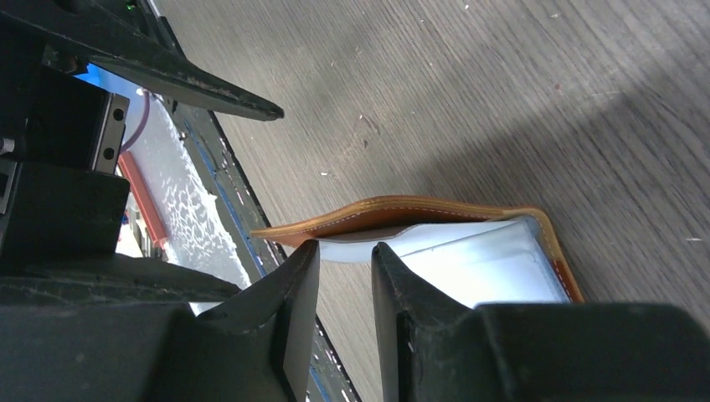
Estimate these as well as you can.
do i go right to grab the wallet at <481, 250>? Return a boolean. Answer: True
